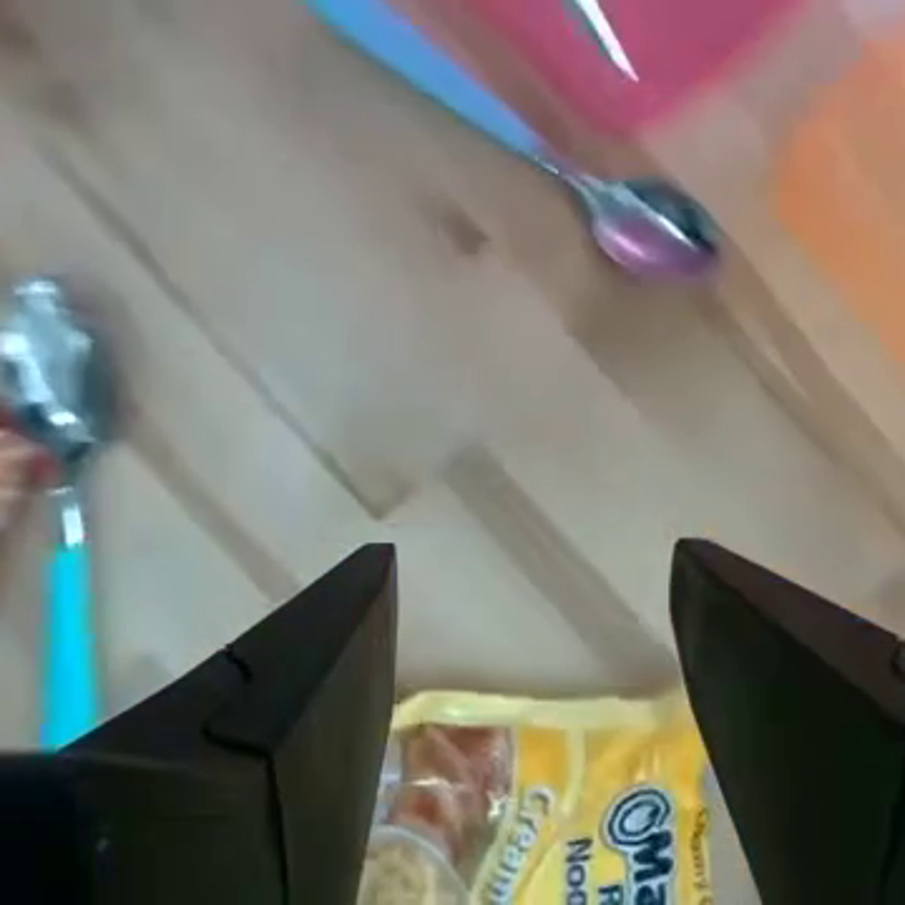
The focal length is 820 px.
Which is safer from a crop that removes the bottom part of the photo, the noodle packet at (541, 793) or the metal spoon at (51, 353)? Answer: The metal spoon
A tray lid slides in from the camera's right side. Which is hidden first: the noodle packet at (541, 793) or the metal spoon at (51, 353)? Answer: The noodle packet
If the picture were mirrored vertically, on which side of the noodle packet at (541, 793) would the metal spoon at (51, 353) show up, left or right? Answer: Left
